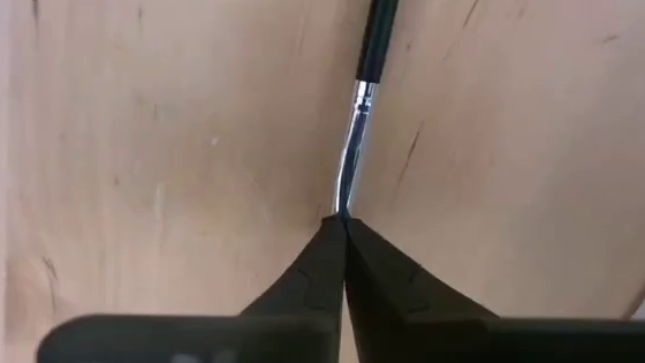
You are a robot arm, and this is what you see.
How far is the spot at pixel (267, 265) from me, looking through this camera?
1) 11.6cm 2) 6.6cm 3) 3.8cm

1

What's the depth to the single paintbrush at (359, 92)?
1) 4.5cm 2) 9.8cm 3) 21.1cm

2

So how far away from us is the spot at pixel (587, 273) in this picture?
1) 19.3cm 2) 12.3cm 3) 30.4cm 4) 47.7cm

2

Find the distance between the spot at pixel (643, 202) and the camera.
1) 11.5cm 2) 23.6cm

1

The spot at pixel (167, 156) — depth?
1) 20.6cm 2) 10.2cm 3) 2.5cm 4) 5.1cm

2

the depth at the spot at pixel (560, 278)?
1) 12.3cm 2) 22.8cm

1

